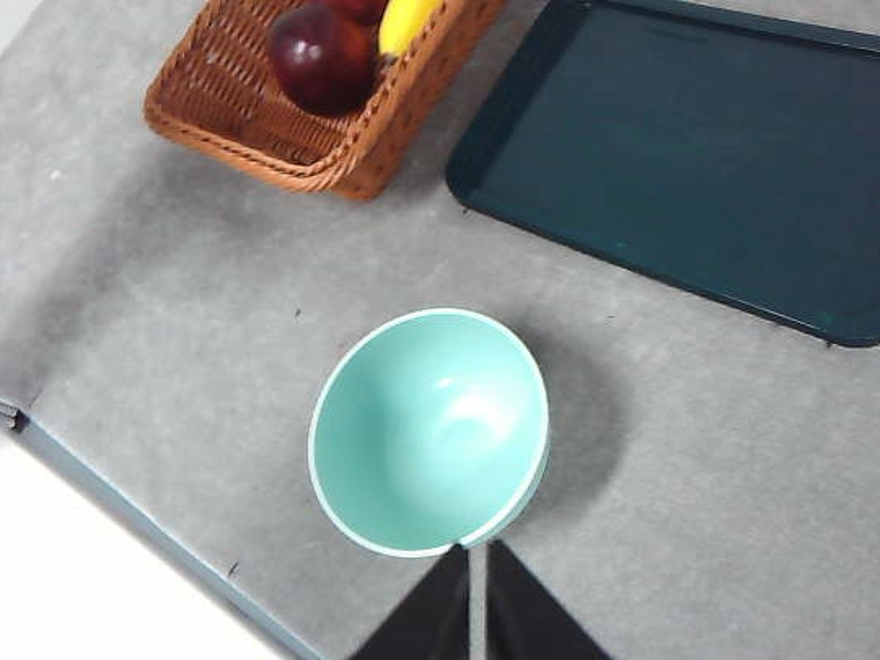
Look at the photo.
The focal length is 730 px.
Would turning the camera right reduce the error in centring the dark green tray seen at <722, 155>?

Yes.

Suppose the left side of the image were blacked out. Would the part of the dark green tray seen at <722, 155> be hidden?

No.

